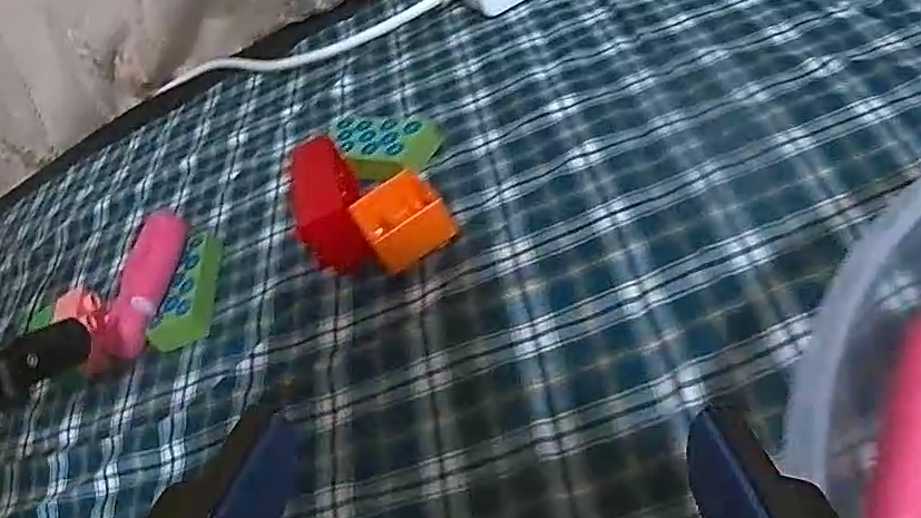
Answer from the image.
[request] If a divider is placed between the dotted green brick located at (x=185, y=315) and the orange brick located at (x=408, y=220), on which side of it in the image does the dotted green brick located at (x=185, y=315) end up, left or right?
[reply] left
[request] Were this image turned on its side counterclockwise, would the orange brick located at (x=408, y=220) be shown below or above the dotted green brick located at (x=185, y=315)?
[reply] above
